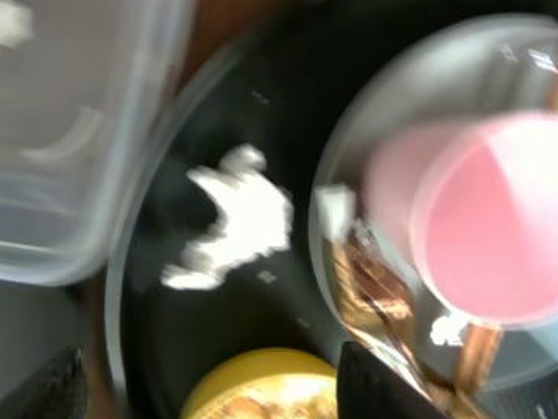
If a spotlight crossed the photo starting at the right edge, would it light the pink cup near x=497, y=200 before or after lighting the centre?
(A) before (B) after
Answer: A
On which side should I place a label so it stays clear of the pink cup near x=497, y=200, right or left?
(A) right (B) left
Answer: B
